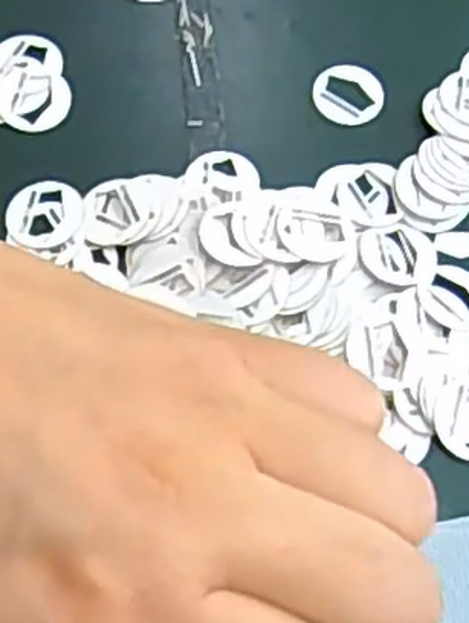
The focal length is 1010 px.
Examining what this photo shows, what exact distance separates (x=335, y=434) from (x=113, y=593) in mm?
51

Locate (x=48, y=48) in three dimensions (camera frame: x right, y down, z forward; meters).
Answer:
(-0.048, -0.068, 0.256)

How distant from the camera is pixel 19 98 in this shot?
25.3 centimetres

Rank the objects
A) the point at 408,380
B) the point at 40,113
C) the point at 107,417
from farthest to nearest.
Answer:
the point at 40,113
the point at 408,380
the point at 107,417

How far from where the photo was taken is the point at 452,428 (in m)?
0.223

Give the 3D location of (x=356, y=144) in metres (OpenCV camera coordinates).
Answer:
(0.031, -0.042, 0.252)

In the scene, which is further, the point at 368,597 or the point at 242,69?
the point at 242,69

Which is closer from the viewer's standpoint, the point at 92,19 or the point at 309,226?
the point at 309,226

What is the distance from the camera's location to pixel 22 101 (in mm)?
252

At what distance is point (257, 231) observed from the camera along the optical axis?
0.232 m

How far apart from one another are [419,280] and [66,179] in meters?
0.088

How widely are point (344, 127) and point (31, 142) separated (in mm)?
79

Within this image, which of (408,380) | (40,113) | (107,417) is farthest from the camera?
(40,113)

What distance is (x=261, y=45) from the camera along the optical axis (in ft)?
0.870

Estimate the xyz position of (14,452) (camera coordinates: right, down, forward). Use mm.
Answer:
(-32, 20, 152)

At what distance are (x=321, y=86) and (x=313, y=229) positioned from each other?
4.7 cm

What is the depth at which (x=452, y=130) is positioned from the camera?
25.3 cm

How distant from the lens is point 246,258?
0.230m

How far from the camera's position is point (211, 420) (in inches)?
6.59

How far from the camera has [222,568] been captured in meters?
0.153

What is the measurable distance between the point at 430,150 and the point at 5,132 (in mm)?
106

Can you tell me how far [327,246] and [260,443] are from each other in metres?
0.075

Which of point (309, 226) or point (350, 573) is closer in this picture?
point (350, 573)
